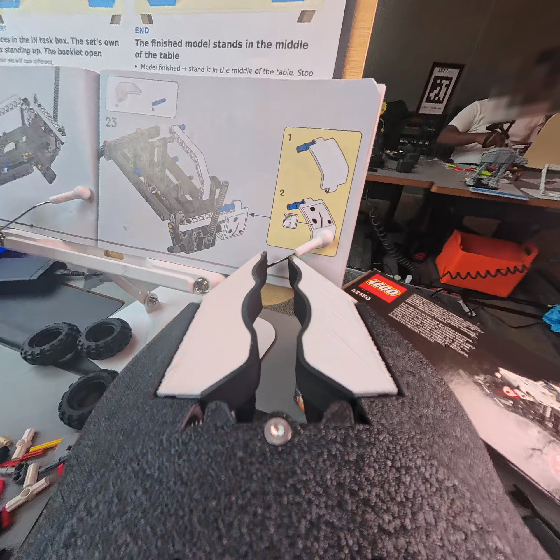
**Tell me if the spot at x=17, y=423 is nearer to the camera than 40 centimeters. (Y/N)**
Y

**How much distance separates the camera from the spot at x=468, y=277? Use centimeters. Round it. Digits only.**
147

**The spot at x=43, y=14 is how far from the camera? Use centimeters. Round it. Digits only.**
17

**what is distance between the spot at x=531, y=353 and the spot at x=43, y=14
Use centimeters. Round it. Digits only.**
41

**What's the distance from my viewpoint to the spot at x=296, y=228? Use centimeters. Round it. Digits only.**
15

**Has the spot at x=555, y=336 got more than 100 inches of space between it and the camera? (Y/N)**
N

